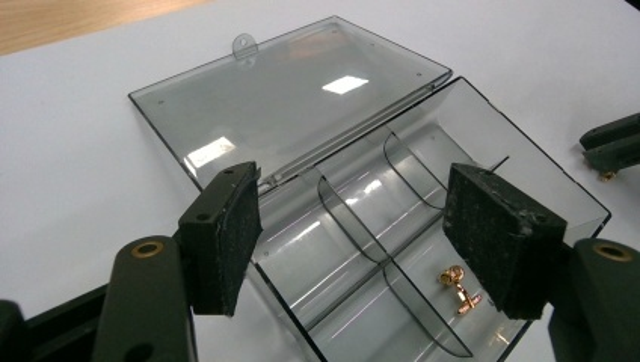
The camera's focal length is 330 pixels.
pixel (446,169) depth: 0.236 m
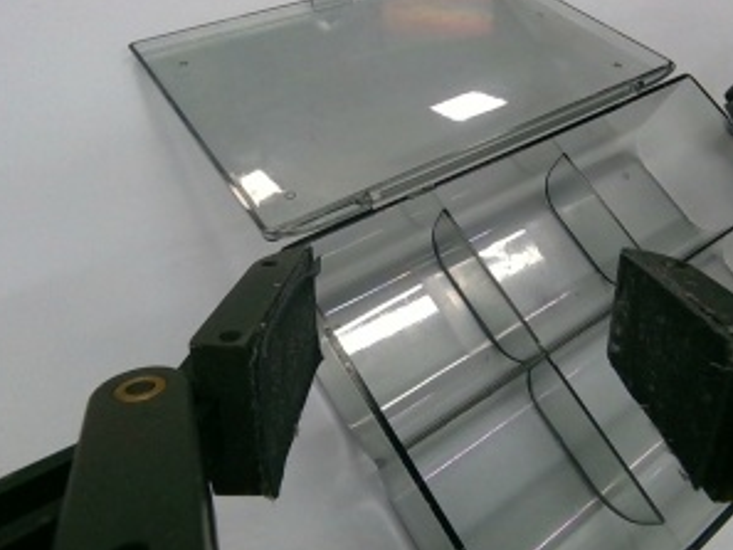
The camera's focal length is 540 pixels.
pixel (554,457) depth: 0.175 m
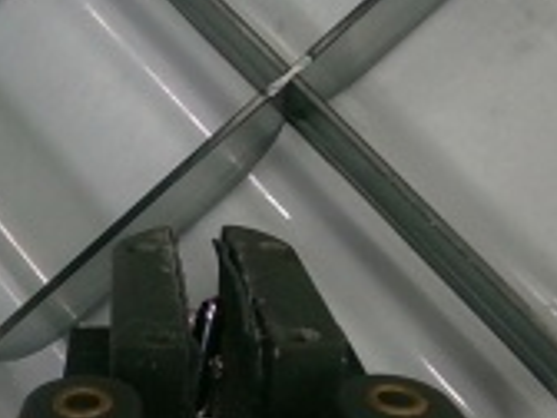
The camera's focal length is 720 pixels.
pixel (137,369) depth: 0.067 m
